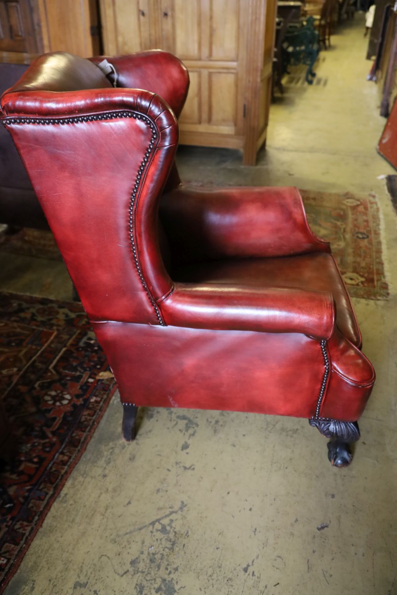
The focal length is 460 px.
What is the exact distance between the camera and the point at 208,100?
3.54 metres

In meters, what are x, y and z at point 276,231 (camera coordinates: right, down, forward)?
(0.27, -0.23, 1.59)

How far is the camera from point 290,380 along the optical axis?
126 cm

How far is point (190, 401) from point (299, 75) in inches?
247

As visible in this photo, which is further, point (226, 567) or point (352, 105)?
point (352, 105)

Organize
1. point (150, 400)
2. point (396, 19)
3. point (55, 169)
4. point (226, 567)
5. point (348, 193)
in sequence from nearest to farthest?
1. point (55, 169)
2. point (226, 567)
3. point (150, 400)
4. point (348, 193)
5. point (396, 19)

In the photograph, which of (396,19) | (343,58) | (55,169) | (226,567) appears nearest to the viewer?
(55,169)

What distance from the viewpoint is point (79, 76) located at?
1.19 metres

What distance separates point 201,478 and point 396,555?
55cm

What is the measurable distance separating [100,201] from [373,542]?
1.12 metres

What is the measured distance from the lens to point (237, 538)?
1245 millimetres

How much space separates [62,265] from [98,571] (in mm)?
1614

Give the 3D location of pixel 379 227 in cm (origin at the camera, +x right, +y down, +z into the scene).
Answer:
(108, -42, 277)

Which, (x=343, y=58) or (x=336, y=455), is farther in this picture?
(x=343, y=58)

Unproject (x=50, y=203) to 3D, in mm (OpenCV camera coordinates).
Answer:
(-338, -215, 1059)

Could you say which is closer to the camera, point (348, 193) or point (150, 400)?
point (150, 400)

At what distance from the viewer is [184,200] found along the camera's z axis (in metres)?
1.58

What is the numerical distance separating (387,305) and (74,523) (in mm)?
1589

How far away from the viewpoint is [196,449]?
1.49 metres

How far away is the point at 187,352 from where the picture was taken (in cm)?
126

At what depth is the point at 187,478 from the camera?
1.40 metres

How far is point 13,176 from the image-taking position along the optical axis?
2.04 metres

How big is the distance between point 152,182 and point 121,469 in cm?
90
